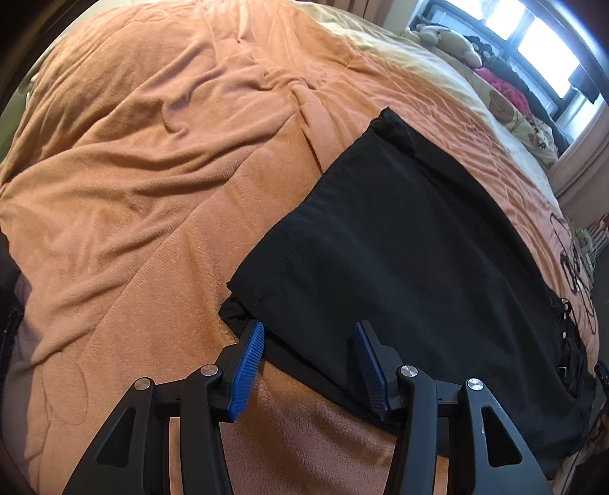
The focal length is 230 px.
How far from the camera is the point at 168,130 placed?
0.577 feet

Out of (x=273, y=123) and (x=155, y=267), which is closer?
(x=155, y=267)

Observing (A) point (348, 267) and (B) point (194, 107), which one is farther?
(B) point (194, 107)

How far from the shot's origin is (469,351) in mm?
144

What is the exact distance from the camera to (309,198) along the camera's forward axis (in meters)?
0.164

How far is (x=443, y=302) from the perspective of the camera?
0.157 metres

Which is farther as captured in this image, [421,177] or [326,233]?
[421,177]

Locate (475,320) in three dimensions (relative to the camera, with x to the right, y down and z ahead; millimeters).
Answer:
(147, 49, 159)

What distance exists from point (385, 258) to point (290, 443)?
13.3 cm

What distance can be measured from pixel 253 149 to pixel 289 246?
109 mm

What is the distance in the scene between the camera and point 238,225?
0.157m

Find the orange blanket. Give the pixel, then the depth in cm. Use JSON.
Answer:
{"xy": [152, 171], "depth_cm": 15.6}

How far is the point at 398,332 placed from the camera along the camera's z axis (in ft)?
0.445

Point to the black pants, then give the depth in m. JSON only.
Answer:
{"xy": [400, 267], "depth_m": 0.159}

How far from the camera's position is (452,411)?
6.0 cm

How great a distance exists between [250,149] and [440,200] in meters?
0.184

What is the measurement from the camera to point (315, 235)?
146mm

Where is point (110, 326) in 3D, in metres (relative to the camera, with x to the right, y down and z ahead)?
(-0.121, 0.039, 0.105)

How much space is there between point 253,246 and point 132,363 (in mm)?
111
